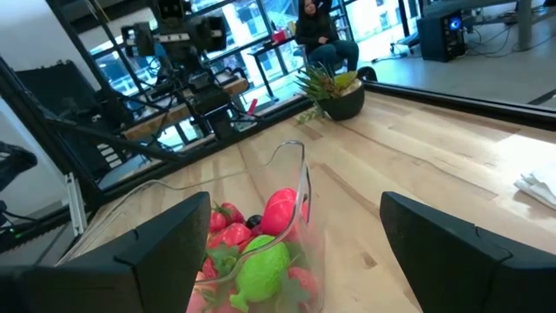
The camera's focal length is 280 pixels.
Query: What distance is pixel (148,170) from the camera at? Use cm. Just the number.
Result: 75.9
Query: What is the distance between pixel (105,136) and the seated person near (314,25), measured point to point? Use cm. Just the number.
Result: 265.0
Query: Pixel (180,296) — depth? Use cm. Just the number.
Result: 7.5
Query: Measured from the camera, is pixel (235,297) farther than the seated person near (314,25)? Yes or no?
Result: no
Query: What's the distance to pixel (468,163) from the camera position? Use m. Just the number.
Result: 0.341
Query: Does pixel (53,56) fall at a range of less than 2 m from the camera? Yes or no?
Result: no
